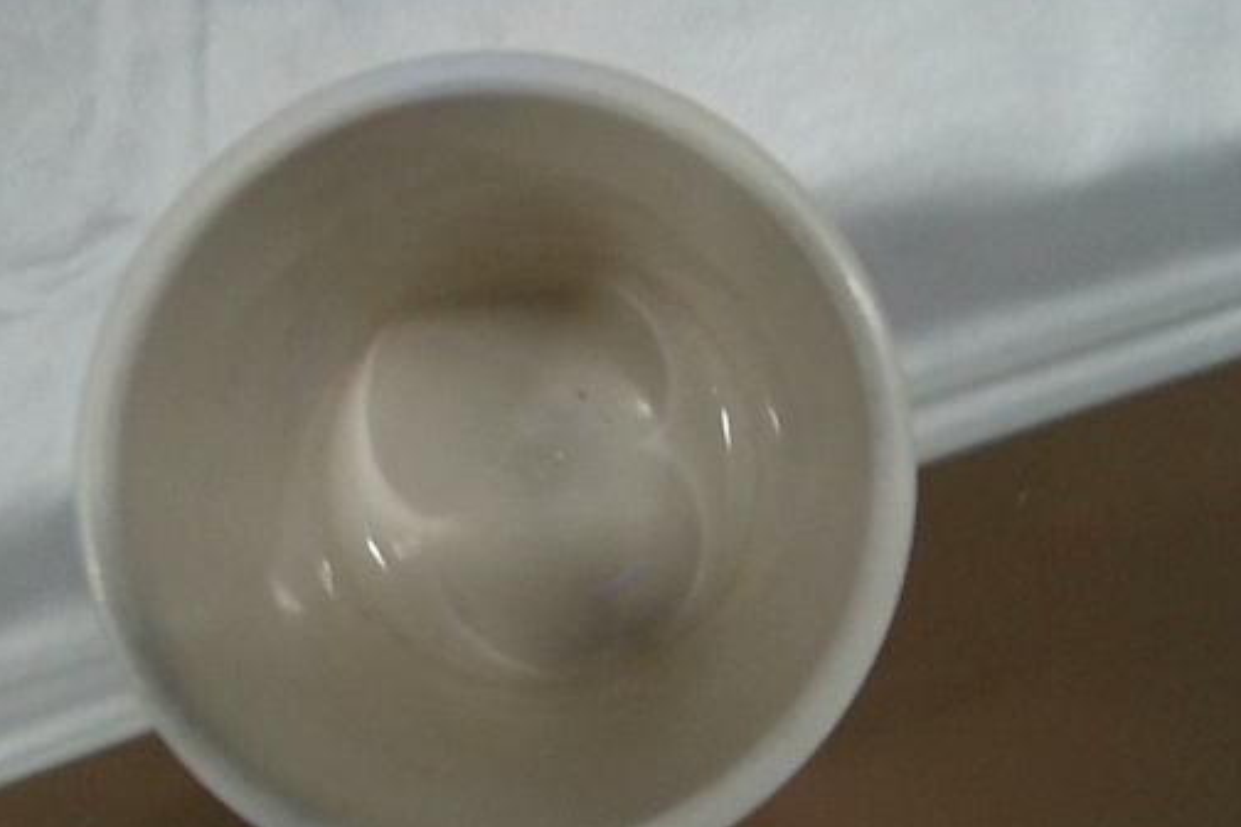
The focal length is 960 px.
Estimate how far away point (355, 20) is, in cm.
21.4
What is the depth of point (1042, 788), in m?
0.227
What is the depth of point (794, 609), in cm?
12.0
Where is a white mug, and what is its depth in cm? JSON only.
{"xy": [498, 473], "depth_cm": 15.6}
